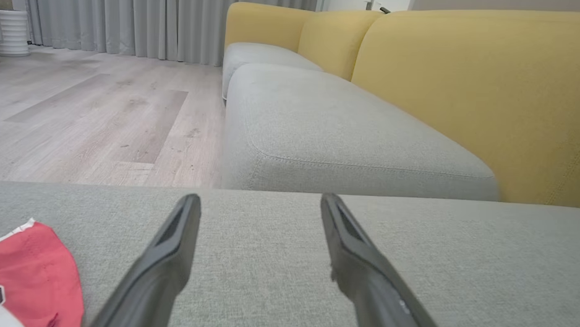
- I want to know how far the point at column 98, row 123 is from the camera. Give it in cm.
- 135.5 cm or so.
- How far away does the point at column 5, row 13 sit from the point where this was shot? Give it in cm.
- Somewhere near 212.2 cm.
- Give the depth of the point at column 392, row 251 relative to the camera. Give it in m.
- Depth: 0.266 m.
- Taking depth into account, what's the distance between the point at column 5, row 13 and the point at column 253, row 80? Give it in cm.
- Estimated: 250.3 cm.
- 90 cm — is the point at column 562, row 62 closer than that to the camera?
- yes
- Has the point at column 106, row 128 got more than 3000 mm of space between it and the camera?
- no
